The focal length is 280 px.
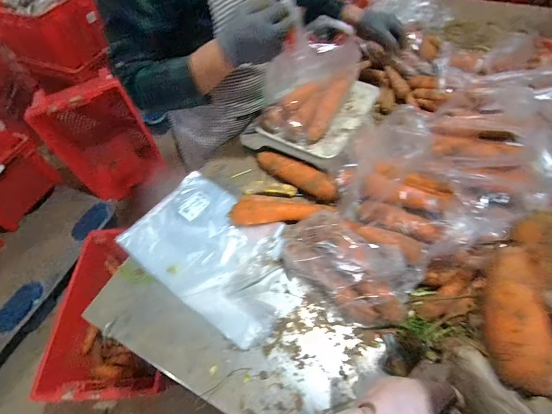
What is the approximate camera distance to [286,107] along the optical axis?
601 mm

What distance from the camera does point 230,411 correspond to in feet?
1.43

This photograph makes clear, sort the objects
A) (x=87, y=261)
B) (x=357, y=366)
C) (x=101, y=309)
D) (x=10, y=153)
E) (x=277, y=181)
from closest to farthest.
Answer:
(x=357, y=366), (x=101, y=309), (x=277, y=181), (x=87, y=261), (x=10, y=153)

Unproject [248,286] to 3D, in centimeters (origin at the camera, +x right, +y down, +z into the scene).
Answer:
(-5.3, 15.6, 53.8)

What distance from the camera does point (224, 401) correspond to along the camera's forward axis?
44.2 cm

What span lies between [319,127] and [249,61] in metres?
0.21

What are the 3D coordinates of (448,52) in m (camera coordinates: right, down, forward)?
(0.497, -0.445, 0.808)

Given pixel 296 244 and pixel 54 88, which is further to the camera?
pixel 54 88

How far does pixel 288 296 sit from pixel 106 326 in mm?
336

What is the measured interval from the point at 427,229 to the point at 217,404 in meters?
0.44

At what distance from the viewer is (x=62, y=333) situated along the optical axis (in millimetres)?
1039

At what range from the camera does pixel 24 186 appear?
54.19 inches

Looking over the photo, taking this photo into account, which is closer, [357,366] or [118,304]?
[357,366]

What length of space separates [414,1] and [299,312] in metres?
0.97

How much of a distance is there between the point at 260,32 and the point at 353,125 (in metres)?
0.28

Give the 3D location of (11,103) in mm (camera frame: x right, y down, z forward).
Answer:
(-1691, -663, 1759)

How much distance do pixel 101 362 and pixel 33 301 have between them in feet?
1.70

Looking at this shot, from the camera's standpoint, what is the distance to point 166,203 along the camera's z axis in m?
0.65

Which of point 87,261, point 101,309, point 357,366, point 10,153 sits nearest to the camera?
point 357,366

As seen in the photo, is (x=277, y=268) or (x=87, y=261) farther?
(x=87, y=261)

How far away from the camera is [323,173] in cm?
60.4

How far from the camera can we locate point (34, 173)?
4.619ft

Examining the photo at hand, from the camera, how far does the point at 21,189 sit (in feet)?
4.49
